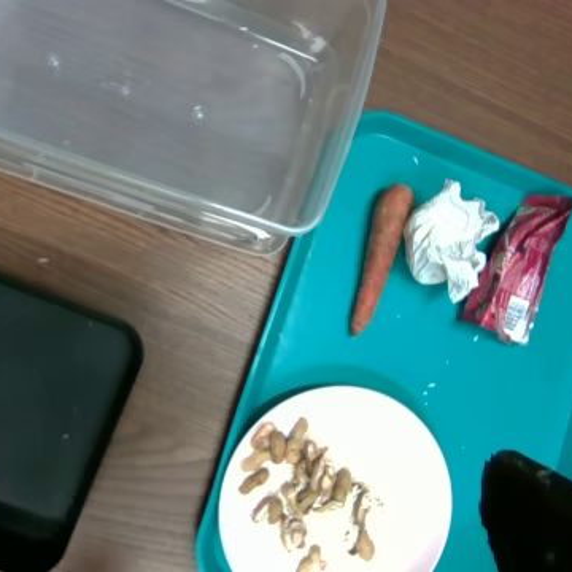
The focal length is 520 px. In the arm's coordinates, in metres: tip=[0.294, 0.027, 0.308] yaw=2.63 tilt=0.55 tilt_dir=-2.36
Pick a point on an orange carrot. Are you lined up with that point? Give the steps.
Orange carrot: pixel (398, 197)
Where the gripper would land: (168, 356)
Offset right in the picture ≈ 0.176 m
Offset up in the picture ≈ 0.128 m
Picture right, in the arm's axes = (cos(yaw), sin(yaw)) = (cos(2.63), sin(2.63)) = (-0.872, 0.490)
Picture up, in the arm's axes = (-sin(yaw), cos(yaw)) = (-0.490, -0.872)
Move = offset right × picture right + offset up × picture up = 0.176 × (-0.872, 0.490) + 0.128 × (-0.490, -0.872) = (-0.216, -0.025) m
Goal = tip + move = (0.294, 0.027) + (-0.216, -0.025) = (0.078, 0.002) m
Length of the move = √((-0.216)² + (-0.025)²) = 0.217 m
Lined up (within 0.02 m)? 0.217 ≥ 0.02, so no
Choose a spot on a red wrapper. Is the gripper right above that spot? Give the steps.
Red wrapper: pixel (502, 302)
Where the gripper would land: (168, 356)
Offset right in the picture ≈ 0.271 m
Offset up in the picture ≈ 0.046 m
Picture right, in the arm's axes = (cos(yaw), sin(yaw)) = (cos(2.63), sin(2.63)) = (-0.872, 0.490)
Picture up, in the arm's axes = (-sin(yaw), cos(yaw)) = (-0.490, -0.872)
Move = offset right × picture right + offset up × picture up = 0.271 × (-0.872, 0.490) + 0.046 × (-0.490, -0.872) = (-0.259, 0.093) m
Goal = tip + move = (0.294, 0.027) + (-0.259, 0.093) = (0.035, 0.120) m
Length of the move = √((-0.259)² + 0.093²) = 0.275 m
Lined up (within 0.02 m)? 0.275 ≥ 0.02, so no
